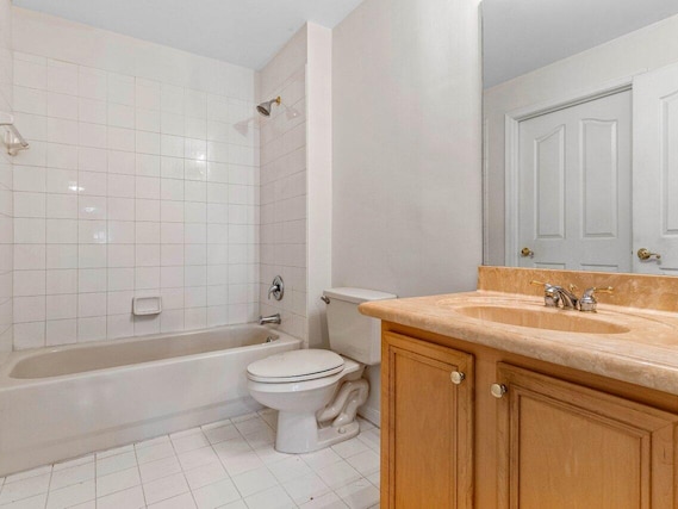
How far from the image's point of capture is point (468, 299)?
129cm

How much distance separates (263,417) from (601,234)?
190 centimetres

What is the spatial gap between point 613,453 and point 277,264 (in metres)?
2.28

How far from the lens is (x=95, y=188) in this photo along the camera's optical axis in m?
2.41

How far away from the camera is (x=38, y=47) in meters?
2.25

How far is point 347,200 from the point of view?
2.27m

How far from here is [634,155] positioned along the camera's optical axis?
107cm

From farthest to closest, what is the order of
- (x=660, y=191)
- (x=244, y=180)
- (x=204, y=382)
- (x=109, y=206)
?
(x=244, y=180) > (x=109, y=206) > (x=204, y=382) > (x=660, y=191)

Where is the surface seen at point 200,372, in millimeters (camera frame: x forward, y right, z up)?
(2062, -749, -640)

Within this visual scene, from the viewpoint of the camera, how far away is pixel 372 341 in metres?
1.86

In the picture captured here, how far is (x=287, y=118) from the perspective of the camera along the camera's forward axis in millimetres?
2574

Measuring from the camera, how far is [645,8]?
106 centimetres

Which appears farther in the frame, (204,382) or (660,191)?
(204,382)

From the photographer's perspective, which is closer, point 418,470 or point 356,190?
point 418,470

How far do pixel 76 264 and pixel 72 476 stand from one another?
124 centimetres

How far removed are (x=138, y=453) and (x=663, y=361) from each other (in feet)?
6.82

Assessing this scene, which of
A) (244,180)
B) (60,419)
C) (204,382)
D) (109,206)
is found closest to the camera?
(60,419)

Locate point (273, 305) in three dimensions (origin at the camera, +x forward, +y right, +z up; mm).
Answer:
(2758, -475, -372)

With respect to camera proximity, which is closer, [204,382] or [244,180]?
[204,382]

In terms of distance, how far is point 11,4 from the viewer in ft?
7.06

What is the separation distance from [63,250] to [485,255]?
2401 mm

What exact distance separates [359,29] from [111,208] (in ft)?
6.20

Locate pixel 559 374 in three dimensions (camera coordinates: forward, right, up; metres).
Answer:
(0.72, 0.42, -0.23)
